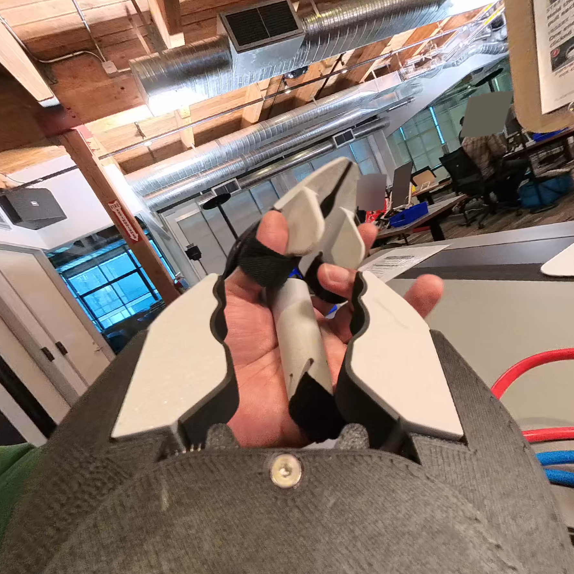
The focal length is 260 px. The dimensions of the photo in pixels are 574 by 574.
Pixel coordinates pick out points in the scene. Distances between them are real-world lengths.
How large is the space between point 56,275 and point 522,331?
15.237 ft

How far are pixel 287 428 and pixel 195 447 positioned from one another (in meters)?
0.080

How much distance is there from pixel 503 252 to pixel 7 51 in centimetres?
318.2

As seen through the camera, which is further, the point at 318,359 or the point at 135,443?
the point at 318,359

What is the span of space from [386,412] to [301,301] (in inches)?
4.22

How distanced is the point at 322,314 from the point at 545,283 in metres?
0.281

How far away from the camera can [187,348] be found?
0.082 meters

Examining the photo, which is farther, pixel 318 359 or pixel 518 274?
pixel 518 274

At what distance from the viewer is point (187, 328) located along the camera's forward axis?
9.1cm

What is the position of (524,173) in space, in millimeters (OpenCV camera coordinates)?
(2936, -1384, 3183)

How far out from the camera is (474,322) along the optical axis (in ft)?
0.944

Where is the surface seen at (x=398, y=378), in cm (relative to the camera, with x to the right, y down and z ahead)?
(3.1, 2.6, 7.1)

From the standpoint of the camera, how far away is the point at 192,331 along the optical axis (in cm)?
8.9

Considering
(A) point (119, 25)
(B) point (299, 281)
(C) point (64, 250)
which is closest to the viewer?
(B) point (299, 281)

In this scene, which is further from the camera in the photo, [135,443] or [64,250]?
[64,250]

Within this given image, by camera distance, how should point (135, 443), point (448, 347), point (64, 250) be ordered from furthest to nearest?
point (64, 250), point (448, 347), point (135, 443)

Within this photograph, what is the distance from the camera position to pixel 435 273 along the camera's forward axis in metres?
0.462

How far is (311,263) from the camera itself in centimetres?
20.0

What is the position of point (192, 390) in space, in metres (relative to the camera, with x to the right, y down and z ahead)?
(-0.025, 0.028, 0.069)

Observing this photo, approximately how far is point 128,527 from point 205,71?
3043mm

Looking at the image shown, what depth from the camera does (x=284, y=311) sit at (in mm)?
164

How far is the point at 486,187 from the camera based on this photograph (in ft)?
10.323

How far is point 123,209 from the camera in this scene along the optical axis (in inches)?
107.22
